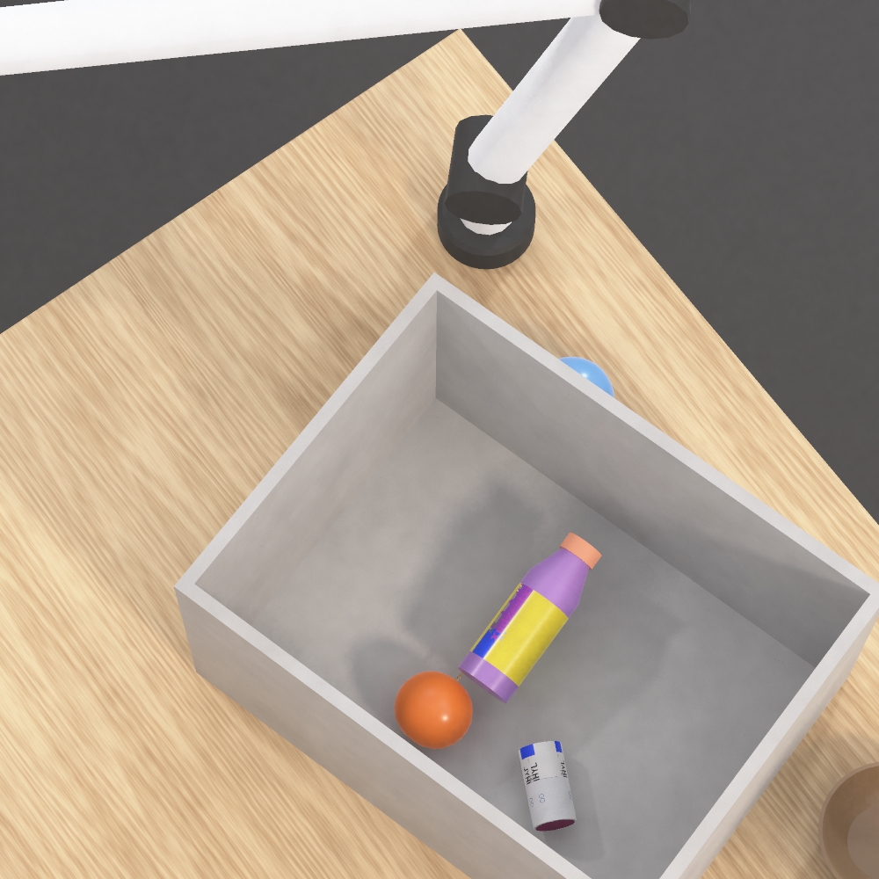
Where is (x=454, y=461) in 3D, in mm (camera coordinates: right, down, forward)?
(12, 18, 2333)

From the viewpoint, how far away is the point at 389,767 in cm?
208.7

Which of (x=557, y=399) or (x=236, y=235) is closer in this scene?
(x=557, y=399)

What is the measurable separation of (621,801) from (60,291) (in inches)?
53.71

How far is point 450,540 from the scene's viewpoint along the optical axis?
231.1 cm

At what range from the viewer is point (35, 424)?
2346 millimetres

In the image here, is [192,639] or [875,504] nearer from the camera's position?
[192,639]

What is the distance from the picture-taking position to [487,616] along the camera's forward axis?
229.0cm

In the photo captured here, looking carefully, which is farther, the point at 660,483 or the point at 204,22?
the point at 660,483

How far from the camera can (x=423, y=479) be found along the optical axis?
2328 millimetres

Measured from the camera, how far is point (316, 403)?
2.353 meters

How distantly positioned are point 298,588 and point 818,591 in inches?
16.34

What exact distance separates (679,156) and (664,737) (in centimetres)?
133.0

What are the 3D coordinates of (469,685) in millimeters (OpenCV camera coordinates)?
(23, 188, 2271)

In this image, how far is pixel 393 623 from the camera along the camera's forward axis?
2287mm

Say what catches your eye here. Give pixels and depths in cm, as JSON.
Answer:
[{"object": "bottle", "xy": [530, 620], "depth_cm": 221.2}]

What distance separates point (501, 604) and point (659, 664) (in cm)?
13.0

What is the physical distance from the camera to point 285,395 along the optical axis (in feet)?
7.727
